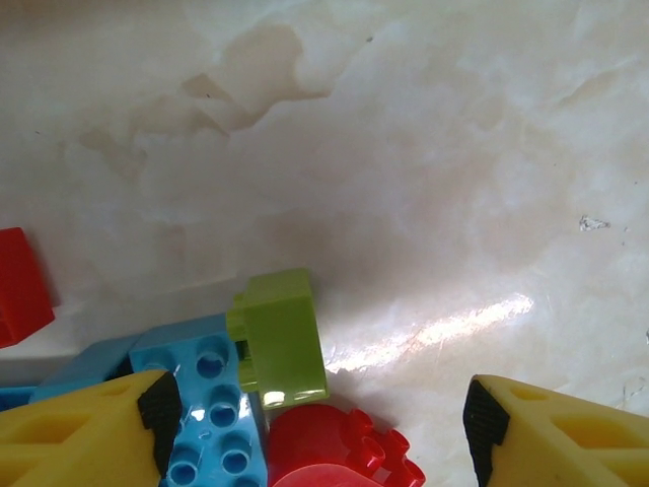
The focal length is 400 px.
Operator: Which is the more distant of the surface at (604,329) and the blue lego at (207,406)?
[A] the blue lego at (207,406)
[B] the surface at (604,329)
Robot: [B] the surface at (604,329)
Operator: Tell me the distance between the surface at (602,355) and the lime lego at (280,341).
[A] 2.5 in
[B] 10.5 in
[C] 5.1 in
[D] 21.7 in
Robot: [C] 5.1 in
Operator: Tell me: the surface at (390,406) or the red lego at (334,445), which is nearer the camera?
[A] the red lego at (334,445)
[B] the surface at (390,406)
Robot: [A] the red lego at (334,445)
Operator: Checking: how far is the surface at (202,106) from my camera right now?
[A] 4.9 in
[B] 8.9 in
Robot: [A] 4.9 in
